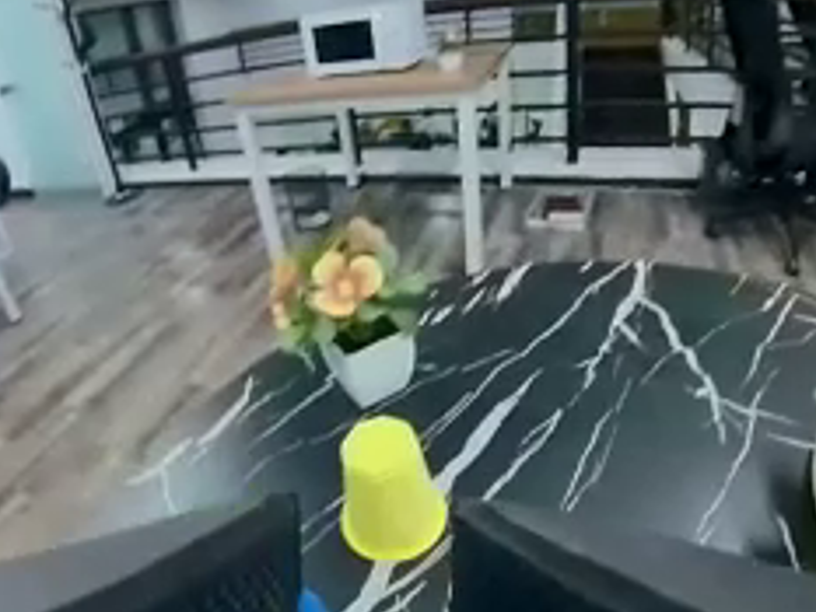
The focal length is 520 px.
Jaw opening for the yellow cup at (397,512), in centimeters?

Best guess: 6.0 cm.

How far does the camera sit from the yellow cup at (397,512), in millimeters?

319 mm.

